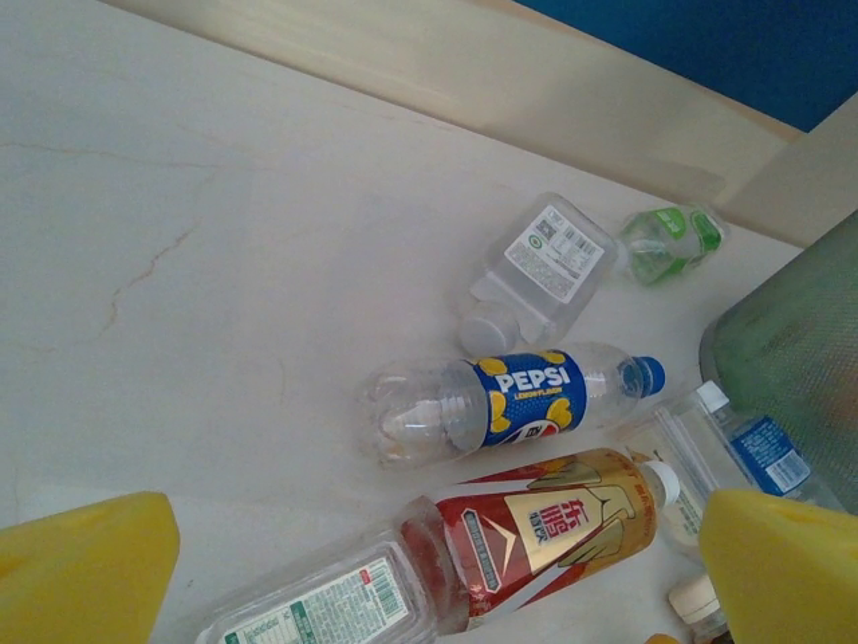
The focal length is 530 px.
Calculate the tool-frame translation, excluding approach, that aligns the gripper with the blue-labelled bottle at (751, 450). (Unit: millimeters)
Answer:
right 226 / down 172
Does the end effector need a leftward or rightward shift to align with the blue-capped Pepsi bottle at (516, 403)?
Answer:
right
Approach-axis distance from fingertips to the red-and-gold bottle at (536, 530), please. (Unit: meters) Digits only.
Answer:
0.124
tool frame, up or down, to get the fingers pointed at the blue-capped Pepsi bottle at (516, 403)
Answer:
down
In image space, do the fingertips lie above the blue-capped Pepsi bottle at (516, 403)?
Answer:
no
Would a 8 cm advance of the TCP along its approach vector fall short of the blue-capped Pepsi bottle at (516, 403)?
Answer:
yes
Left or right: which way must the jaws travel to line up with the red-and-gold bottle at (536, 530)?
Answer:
right
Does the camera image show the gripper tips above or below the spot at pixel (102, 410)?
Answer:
below
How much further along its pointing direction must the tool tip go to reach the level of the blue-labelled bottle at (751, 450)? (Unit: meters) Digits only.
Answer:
0.229
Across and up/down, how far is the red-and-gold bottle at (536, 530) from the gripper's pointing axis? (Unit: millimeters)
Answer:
right 51 / down 137
